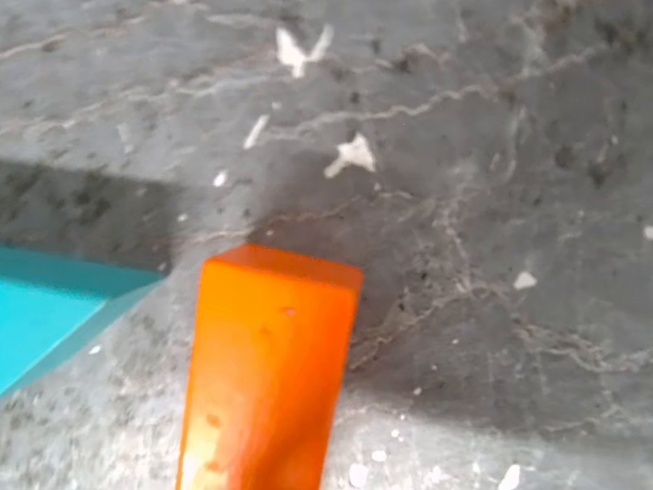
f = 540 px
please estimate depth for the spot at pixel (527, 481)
12.4 cm
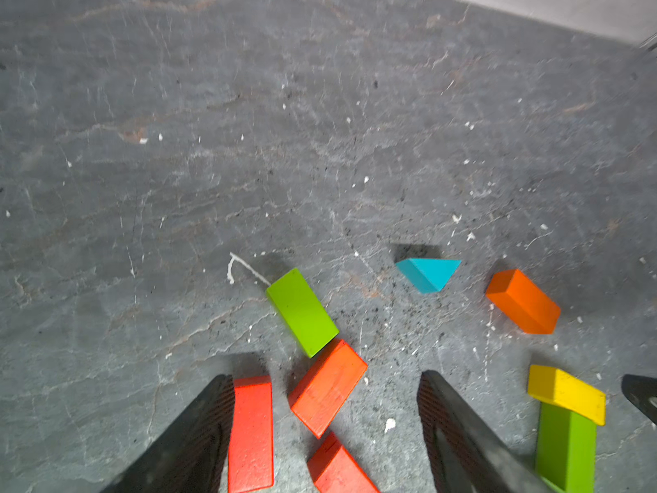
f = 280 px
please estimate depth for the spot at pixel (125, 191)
23.3 cm
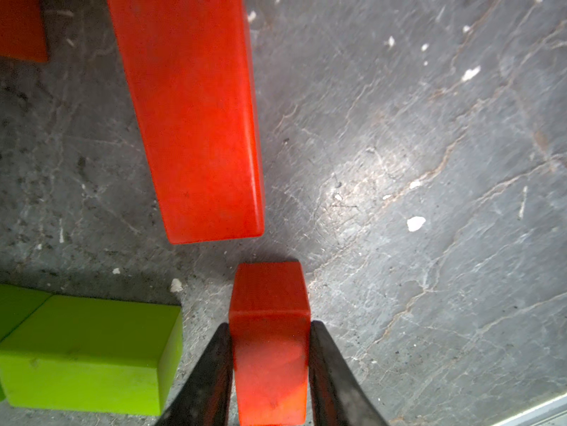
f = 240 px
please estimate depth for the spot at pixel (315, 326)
9.0 cm
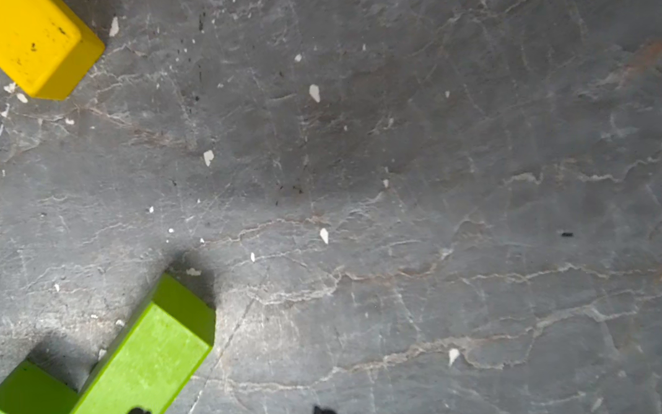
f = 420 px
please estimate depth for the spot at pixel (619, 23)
19.5 cm
